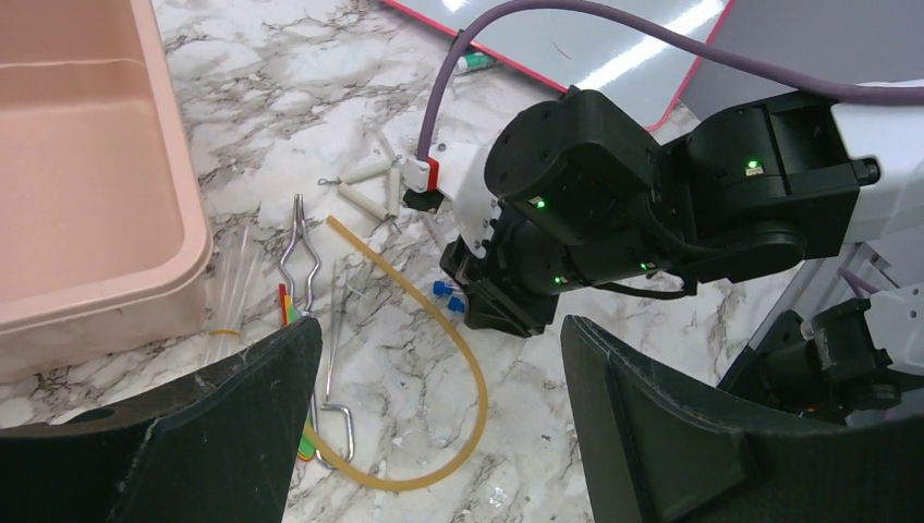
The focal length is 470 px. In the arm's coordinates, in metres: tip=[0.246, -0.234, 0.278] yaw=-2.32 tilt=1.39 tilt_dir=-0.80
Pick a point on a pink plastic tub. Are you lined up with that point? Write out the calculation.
Pink plastic tub: at (104, 226)
Where the gripper would land if it went straight down: (359, 447)
Gap right in the picture ~ -0.225 m
Gap up in the picture ~ 0.161 m
Picture right, in the arm's axes = (cos(yaw), sin(yaw)) = (cos(-2.32), sin(-2.32)) = (-0.681, -0.732)
Picture up, in the arm's axes = (-sin(yaw), cos(yaw)) = (0.732, -0.681)
Move = gap right * picture right + gap up * picture up = -0.225 * (-0.681, -0.732) + 0.161 * (0.732, -0.681) = (0.271, 0.055) m
Goal = tip + move = (0.246, -0.234) + (0.271, 0.055) = (0.517, -0.179) m
Length of the move = sqrt(0.271**2 + 0.055**2) = 0.277 m
Lined up (within 0.02 m)? 0.277 >= 0.02, so no
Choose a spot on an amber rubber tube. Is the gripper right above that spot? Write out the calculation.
Amber rubber tube: at (396, 485)
Where the gripper would land if it went straight down: (359, 447)
Gap right in the picture ~ 0.031 m
Gap up in the picture ~ -0.027 m
Picture right, in the arm's axes = (cos(yaw), sin(yaw)) = (cos(-2.32), sin(-2.32)) = (-0.681, -0.732)
Picture up, in the arm's axes = (-sin(yaw), cos(yaw)) = (0.732, -0.681)
Move = gap right * picture right + gap up * picture up = 0.031 * (-0.681, -0.732) + (-0.027) * (0.732, -0.681) = (-0.041, -0.004) m
Goal = tip + move = (0.246, -0.234) + (-0.041, -0.004) = (0.205, -0.238) m
Length of the move = sqrt((-0.041)**2 + (-0.004)**2) = 0.041 m
Lined up (within 0.02 m)? 0.041 >= 0.02, so no
